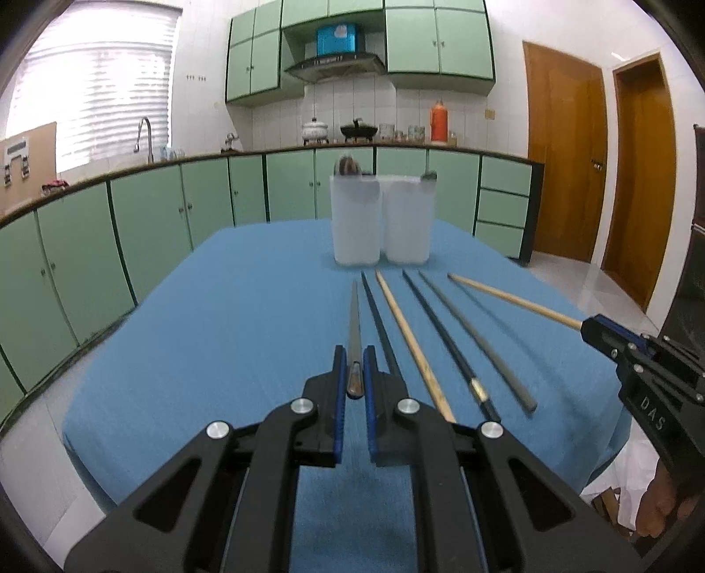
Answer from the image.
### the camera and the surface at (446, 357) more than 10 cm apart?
yes

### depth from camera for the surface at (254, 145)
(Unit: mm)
2464 mm

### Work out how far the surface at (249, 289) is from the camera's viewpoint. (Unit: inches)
12 in

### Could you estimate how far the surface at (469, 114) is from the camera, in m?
1.77 m

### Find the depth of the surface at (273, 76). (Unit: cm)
169 cm

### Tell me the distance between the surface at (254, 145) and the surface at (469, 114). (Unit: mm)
2152 mm

